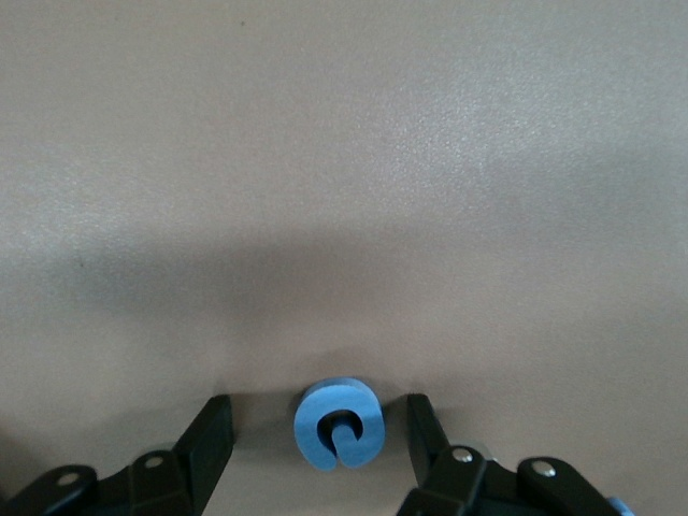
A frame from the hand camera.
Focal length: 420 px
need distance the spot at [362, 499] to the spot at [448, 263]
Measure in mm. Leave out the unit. 94
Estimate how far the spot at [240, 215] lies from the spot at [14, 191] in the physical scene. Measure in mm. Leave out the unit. 79
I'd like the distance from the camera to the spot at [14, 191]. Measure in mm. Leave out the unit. 142
